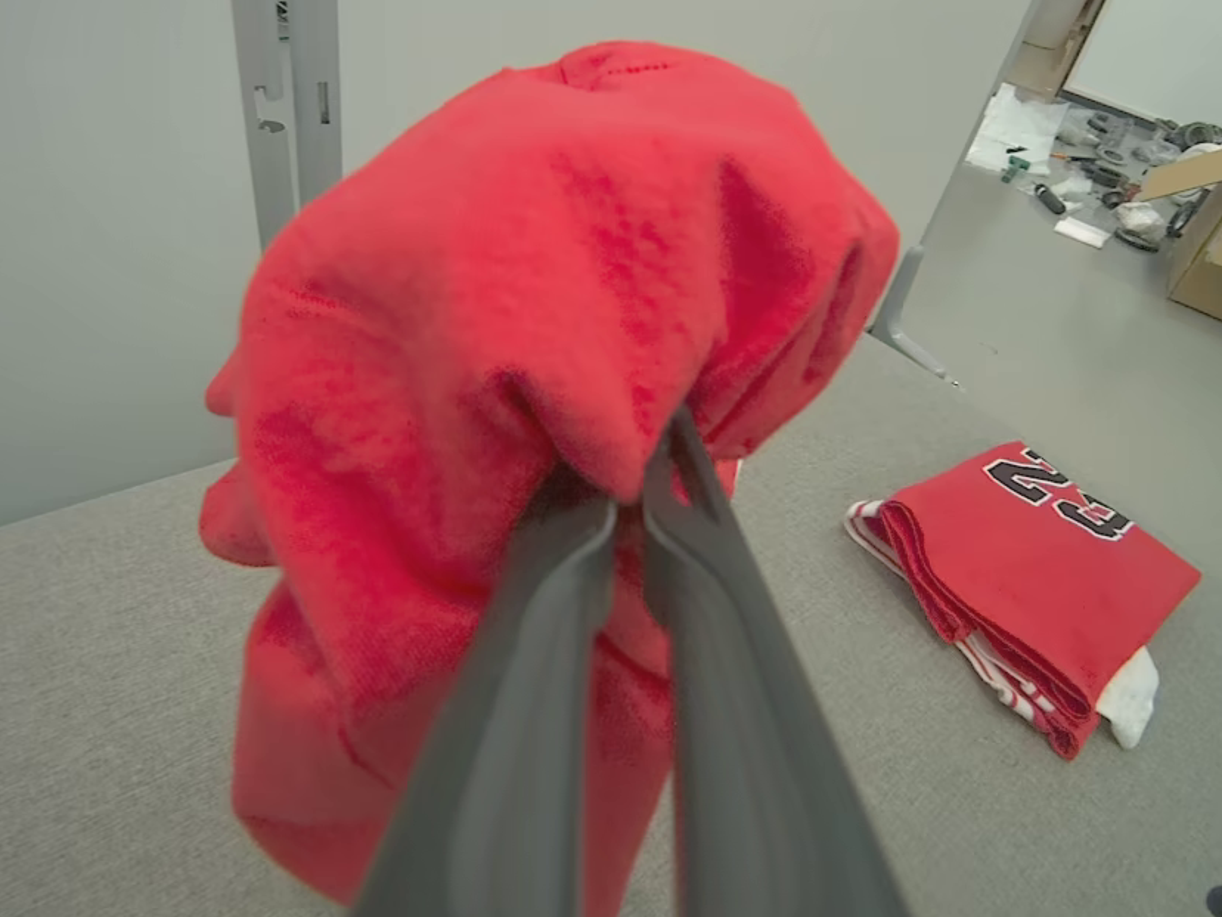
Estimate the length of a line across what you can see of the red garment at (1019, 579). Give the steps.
True size: about 15.1 cm
Edges: (902, 492), (1126, 660)
Apparent size = sqrt((1126 - 902)^2 + (660 - 492)^2) = 280 px
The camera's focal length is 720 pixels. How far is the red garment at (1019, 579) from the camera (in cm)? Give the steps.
Depth = focal length * true size / apparent size = 720 * 15.1 / 280 = 38.8 cm
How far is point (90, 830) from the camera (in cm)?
26.0
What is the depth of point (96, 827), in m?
0.26
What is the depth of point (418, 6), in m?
0.60
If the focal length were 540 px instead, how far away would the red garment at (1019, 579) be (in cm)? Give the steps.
Depth = focal length * true size / apparent size = 540 * 15.1 / 280 = 29.1 cm
